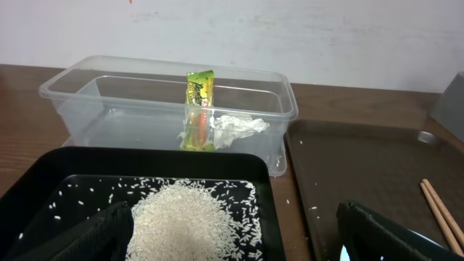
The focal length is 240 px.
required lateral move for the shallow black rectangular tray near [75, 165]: Left
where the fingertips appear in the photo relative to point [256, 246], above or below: Above
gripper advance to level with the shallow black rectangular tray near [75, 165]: 0.18 meters
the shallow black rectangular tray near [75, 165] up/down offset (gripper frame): Down: 0.10 meters
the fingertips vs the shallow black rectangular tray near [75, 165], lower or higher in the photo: Lower
